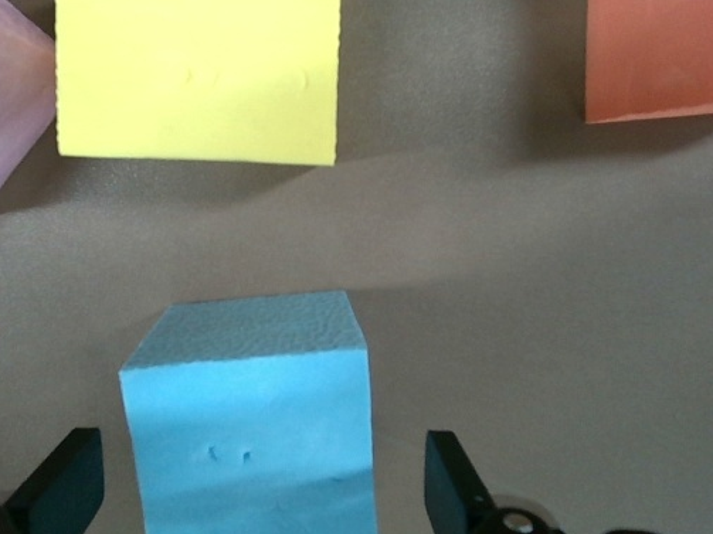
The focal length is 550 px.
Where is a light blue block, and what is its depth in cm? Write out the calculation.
Pixel: (251, 439)
Endpoints: (134, 450), (371, 430)
Size in pixels = √((371 − 134)² + (450 − 430)²) = 238 px
True size ≈ 5.8 cm
Distance = focal length × true size / size in pixels = 550 × 5.8 / 238 = 13.4 cm
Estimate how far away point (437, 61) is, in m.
0.176
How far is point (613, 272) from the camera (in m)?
0.188
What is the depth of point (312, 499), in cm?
13.6
